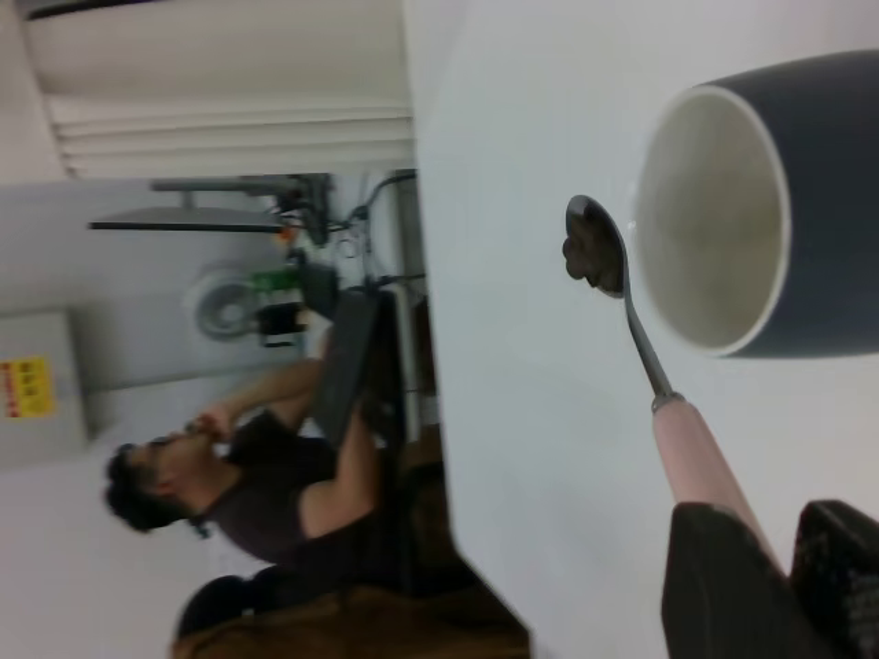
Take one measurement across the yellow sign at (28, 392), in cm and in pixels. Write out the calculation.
Physical size ≈ 20.1 cm
Edge pixels: (22, 359), (33, 417)
Apparent size = √((33 - 22)² + (417 - 359)²) = 59 px
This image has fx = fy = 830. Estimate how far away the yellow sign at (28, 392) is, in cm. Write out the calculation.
Distance = focal length · physical size / apparent size = 830 · 20.1 / 59 = 282.8 cm
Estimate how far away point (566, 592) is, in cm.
61.4
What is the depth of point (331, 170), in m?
0.877
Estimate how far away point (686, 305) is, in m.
0.264
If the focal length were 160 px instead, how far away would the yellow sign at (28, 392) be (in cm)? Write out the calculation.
Distance = focal length · physical size / apparent size = 160 · 20.1 / 59 = 54.5 cm
